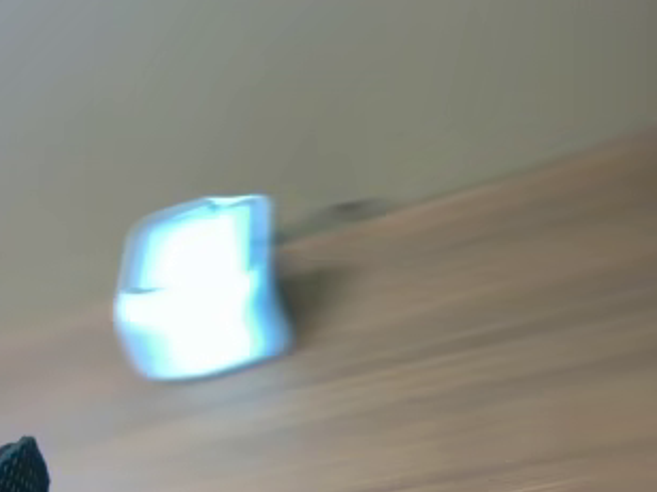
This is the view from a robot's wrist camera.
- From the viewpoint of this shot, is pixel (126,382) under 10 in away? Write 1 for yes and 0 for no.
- 0
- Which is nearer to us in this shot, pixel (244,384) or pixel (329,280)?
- pixel (244,384)
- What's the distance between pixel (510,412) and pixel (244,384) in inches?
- 7.9 in
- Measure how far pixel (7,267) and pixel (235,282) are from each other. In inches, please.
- 14.3 in
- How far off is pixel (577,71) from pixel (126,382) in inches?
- 17.5 in
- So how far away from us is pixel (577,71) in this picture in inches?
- 21.9 in
